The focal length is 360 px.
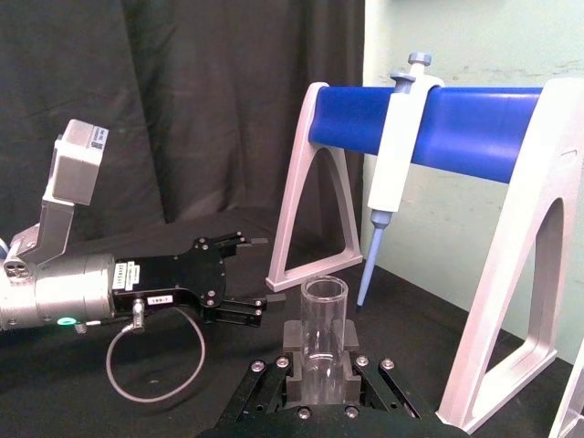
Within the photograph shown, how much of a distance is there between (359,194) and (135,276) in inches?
27.35

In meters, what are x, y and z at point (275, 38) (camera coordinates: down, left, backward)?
(-0.368, 0.033, -0.726)

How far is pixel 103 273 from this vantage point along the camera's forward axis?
306 mm

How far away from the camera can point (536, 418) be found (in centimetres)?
31.5

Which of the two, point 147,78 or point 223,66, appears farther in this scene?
point 223,66

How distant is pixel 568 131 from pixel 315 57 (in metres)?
0.584

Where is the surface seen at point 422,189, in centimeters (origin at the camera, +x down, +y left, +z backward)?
(-7.0, -30.0, -81.7)

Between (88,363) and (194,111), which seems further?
(194,111)

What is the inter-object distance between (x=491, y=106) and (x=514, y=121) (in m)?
0.022

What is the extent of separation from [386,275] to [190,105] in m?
0.496

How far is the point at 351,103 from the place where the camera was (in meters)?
0.395

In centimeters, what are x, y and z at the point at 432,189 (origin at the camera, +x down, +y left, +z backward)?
(-6.8, -31.3, -79.8)

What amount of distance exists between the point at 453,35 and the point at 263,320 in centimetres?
62.8

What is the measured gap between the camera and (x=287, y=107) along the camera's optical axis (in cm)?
78.0

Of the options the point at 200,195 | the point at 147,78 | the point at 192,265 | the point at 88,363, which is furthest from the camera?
the point at 200,195

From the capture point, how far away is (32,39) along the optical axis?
0.545 meters

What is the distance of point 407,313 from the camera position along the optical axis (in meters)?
0.472

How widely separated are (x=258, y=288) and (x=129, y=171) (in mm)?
368

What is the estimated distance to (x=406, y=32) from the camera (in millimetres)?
754

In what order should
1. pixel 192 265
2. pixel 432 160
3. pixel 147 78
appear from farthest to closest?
pixel 147 78 → pixel 192 265 → pixel 432 160

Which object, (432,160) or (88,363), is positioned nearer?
(432,160)

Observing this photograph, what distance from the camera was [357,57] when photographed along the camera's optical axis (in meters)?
0.752

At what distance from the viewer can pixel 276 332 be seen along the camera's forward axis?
43.4 centimetres
